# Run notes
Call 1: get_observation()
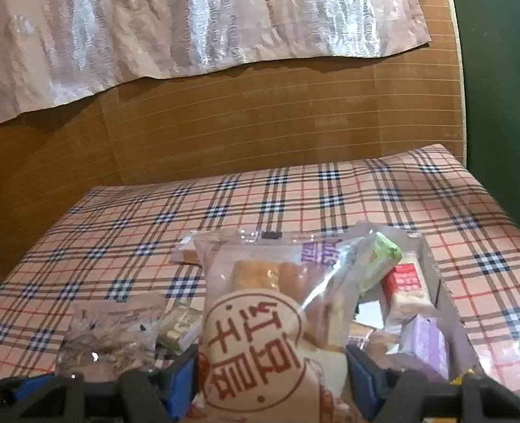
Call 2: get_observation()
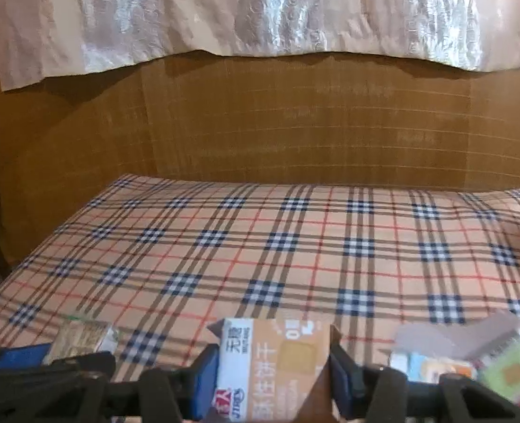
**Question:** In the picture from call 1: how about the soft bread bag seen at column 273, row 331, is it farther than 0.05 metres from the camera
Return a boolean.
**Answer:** true

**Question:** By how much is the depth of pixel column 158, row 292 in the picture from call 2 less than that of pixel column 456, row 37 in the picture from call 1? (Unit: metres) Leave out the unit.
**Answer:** 0.391

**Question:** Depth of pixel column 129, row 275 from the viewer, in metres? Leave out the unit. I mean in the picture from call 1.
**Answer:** 0.488

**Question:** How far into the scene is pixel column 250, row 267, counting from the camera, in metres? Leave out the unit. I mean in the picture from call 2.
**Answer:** 0.415

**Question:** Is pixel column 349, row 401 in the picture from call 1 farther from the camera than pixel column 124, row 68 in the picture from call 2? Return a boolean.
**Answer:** false

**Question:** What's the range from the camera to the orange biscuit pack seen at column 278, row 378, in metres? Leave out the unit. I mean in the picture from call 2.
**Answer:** 0.105

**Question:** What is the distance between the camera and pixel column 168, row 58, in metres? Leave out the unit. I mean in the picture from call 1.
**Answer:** 0.827

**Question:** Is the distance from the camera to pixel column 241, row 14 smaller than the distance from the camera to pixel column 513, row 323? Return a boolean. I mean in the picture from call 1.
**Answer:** false

